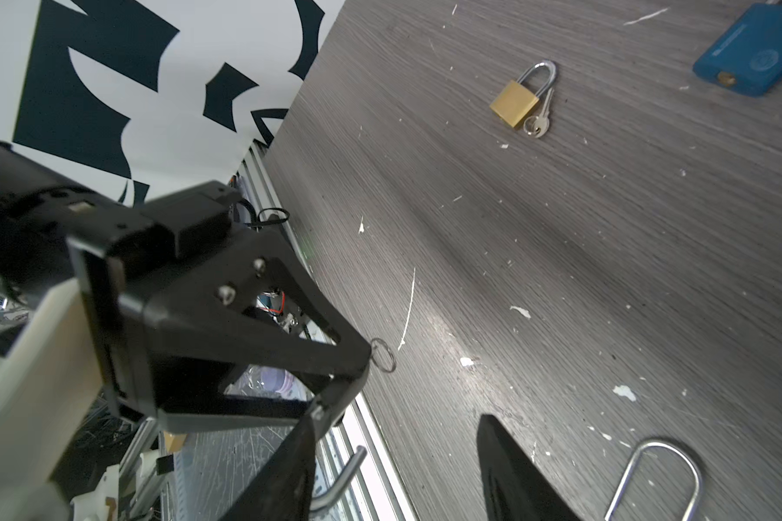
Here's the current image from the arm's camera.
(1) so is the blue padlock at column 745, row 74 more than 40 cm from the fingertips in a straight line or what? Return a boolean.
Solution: false
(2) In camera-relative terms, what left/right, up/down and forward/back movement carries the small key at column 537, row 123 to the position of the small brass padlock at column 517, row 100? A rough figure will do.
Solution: 1 cm left, 2 cm up, 1 cm forward
